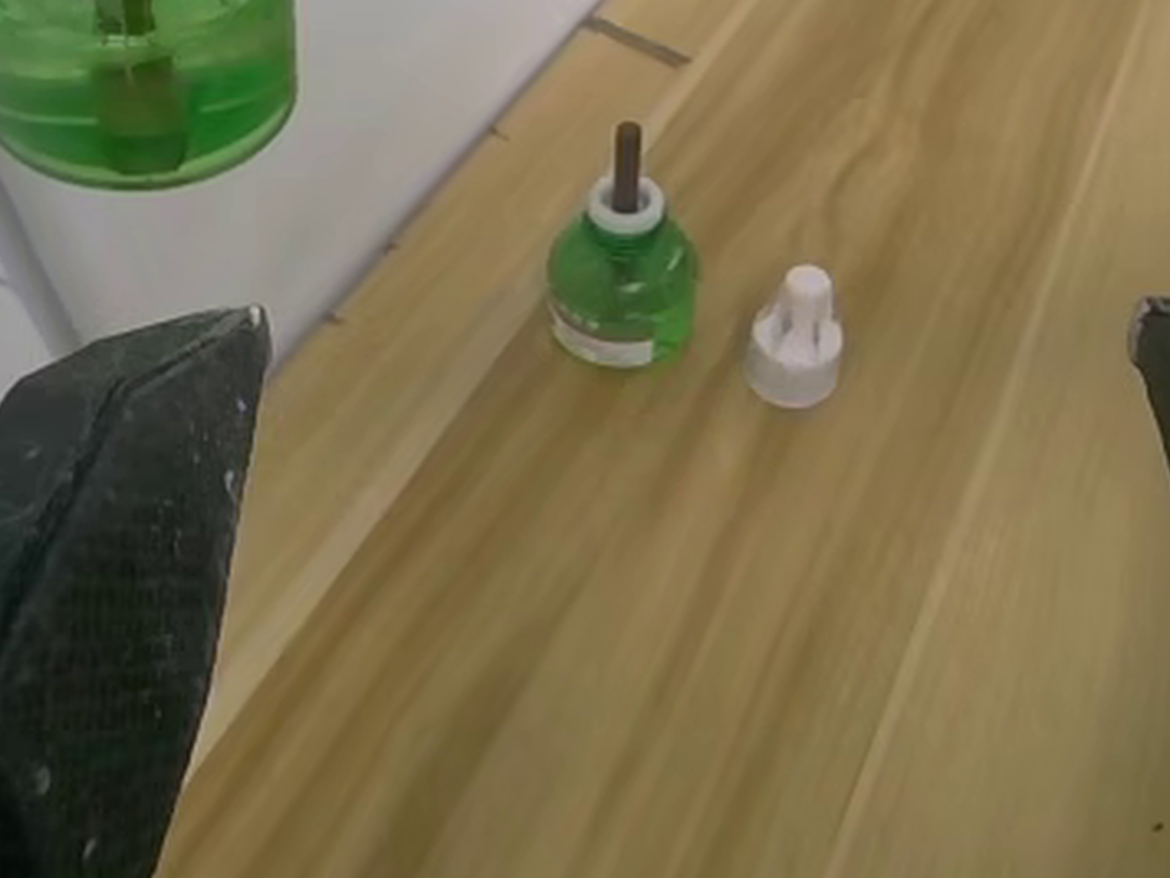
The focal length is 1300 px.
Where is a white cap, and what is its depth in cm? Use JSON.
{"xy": [790, 363], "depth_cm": 36.1}
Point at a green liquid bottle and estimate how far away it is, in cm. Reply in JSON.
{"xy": [133, 83], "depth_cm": 16.4}
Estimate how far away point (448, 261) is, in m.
0.41
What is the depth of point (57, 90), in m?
0.16
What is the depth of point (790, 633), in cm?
32.1
